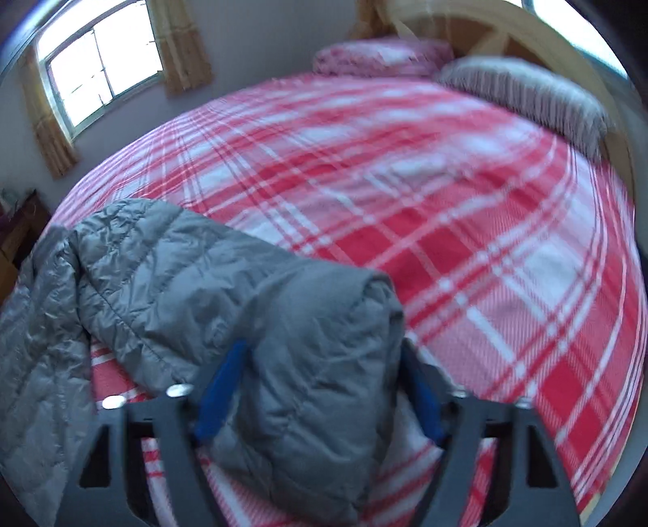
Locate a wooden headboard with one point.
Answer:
(486, 32)

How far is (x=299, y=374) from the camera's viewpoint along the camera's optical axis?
10.0 cm

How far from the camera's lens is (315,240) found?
174mm

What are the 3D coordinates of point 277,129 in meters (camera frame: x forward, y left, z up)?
(0.351, 0.062, 0.242)

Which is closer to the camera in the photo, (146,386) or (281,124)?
(146,386)

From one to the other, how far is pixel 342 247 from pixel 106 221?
26.6cm

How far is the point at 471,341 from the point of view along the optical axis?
11.4 cm

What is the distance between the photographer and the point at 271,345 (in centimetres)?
11.0

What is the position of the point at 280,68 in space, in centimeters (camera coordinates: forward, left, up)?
(146.5, 28.2, 169.0)

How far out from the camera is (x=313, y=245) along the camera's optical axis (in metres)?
0.171

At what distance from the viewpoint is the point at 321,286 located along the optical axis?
0.116 metres

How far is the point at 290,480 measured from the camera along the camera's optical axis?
0.256 feet

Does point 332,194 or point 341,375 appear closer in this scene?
point 341,375

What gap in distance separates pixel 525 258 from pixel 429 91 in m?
0.597

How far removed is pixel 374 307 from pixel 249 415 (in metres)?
0.075

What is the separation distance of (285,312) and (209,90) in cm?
209.6

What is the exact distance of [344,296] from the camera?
111 millimetres

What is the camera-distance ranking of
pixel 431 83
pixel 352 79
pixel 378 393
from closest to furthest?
1. pixel 378 393
2. pixel 431 83
3. pixel 352 79
